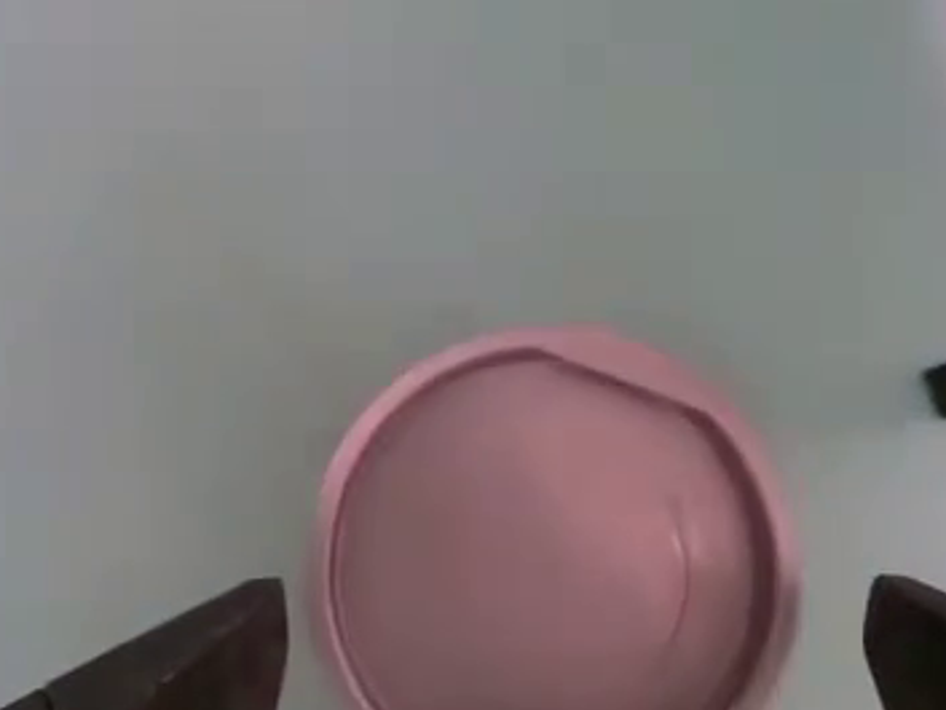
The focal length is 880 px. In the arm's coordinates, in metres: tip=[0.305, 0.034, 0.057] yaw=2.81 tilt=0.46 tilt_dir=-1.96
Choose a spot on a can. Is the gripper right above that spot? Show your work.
Can: pixel (553, 569)
Where the gripper would land: (591, 623)
Error right in the image: about -0.004 m
Error up in the image: about 0.007 m
Image right, in the arm's axes = (cos(yaw), sin(yaw)) = (cos(2.81), sin(2.81)) = (-0.946, 0.326)
Image up, in the arm's axes = (-sin(yaw), cos(yaw)) = (-0.326, -0.946)
Move = error right * image right + error up * image up = -0.004 * (-0.946, 0.326) + 0.007 * (-0.326, -0.946) = (0.002, -0.008) m
Goal = tip + move = (0.305, 0.034) + (0.002, -0.008) = (0.307, 0.026) m
Length of the move = sqrt(0.002^2 + (-0.008)^2) = 0.008 m
Lined up (within 0.02 m)? 0.008 < 0.02, so yes
